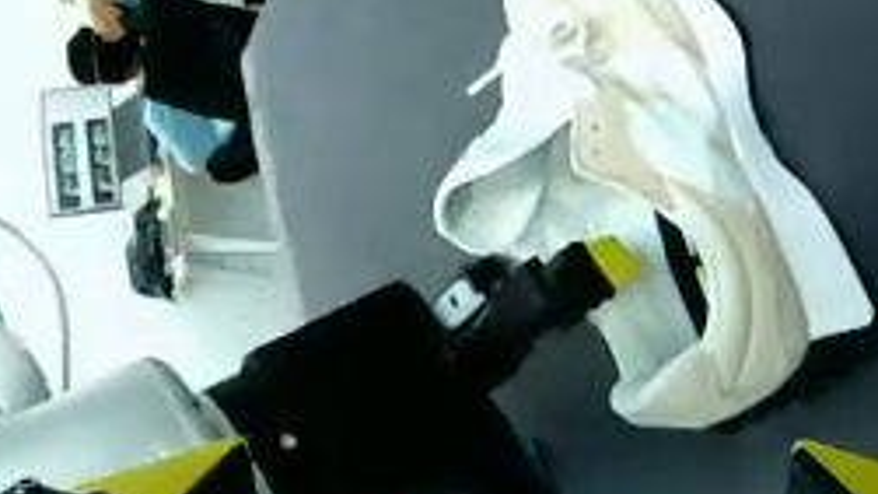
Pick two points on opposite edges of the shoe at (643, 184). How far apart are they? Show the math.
Real size ~ 20.3 cm
Edge pixels: (505, 42), (806, 350)
Size in pixels = sqrt((806 - 505)**2 + (350 - 42)**2) = 431 px
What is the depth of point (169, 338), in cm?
293.3
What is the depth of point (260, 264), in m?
3.259
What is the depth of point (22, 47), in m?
2.927
